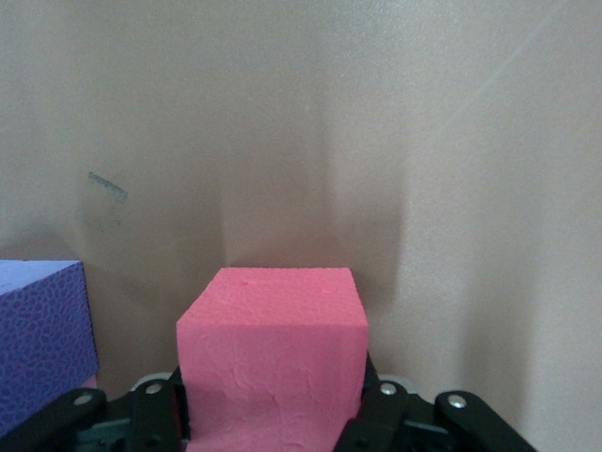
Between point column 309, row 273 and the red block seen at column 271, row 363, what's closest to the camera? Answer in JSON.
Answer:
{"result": "red block seen at column 271, row 363"}
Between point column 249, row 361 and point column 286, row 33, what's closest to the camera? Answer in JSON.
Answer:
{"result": "point column 249, row 361"}
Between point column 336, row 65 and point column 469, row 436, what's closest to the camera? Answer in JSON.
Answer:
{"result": "point column 469, row 436"}
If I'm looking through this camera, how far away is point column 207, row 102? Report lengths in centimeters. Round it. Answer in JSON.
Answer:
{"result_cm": 16}
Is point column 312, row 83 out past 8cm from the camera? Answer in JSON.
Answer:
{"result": true}
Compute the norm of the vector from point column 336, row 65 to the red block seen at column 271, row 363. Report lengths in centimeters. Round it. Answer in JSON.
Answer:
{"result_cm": 12}
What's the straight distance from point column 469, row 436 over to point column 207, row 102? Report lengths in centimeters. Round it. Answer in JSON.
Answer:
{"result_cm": 15}
